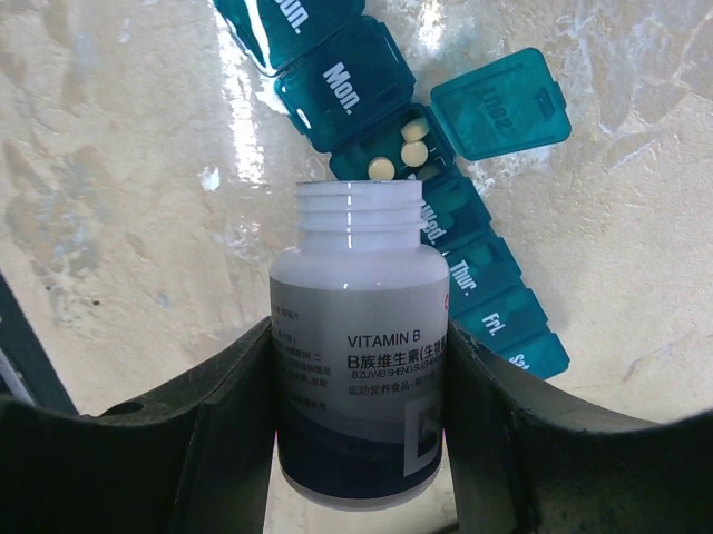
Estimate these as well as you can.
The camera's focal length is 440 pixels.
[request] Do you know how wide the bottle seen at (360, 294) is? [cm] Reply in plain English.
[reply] I'd estimate 4.5 cm.
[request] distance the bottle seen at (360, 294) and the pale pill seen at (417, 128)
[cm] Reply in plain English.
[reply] The distance is about 8.0 cm.
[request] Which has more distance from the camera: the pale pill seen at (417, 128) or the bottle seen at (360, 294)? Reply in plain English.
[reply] Probably the pale pill.
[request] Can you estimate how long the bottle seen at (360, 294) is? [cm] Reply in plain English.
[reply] Roughly 8.2 cm.
